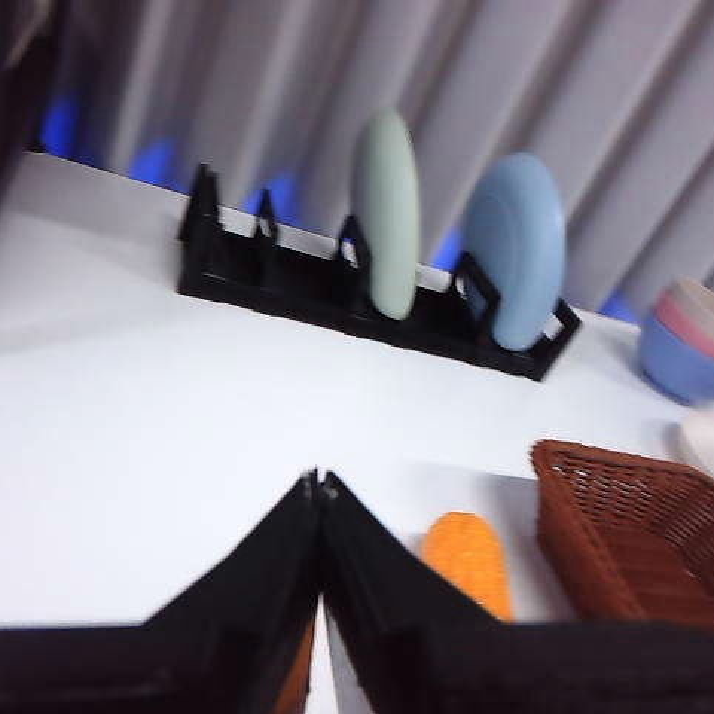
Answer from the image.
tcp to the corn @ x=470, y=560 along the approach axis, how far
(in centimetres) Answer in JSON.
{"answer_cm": 20.1}
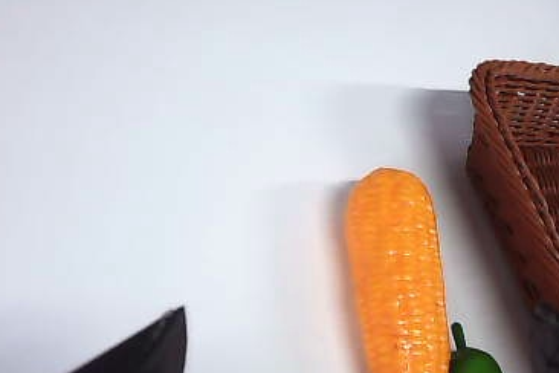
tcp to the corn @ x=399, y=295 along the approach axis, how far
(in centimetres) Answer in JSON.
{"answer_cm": 16.7}
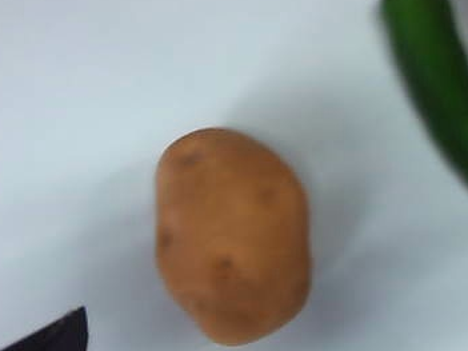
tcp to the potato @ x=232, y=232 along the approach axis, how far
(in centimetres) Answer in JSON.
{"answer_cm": 8.5}
